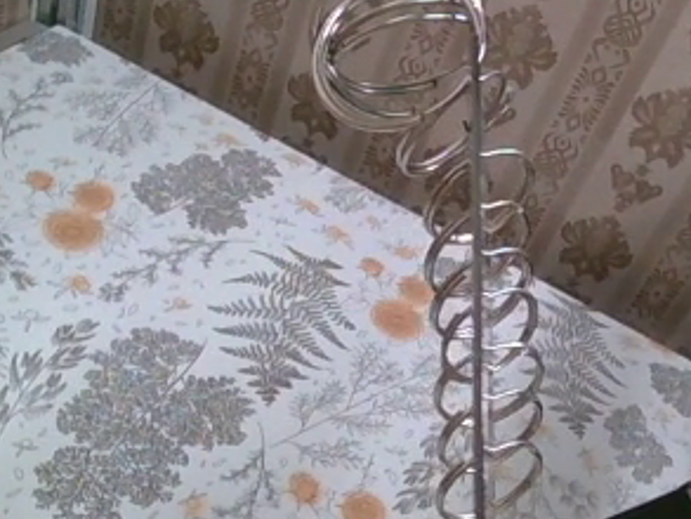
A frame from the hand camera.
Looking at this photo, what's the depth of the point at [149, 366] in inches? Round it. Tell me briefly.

That's 24 inches.

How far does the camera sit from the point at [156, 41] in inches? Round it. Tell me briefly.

Close to 35 inches.

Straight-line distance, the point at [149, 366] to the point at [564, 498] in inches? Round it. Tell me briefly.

They're about 11 inches apart.

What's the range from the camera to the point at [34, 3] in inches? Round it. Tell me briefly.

35 inches.

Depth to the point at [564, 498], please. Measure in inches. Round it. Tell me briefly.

24 inches from the camera.

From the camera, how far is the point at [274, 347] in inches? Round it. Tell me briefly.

I'd say 25 inches.

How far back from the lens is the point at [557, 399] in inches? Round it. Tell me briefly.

27 inches.

